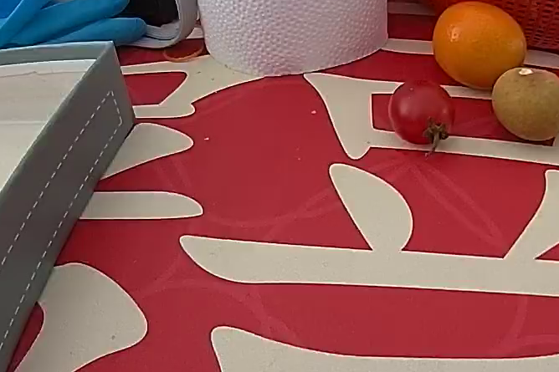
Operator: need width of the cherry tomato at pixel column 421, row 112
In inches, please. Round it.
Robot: Something like 1in.
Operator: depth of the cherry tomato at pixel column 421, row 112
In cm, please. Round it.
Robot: The cherry tomato at pixel column 421, row 112 sits about 16cm away.
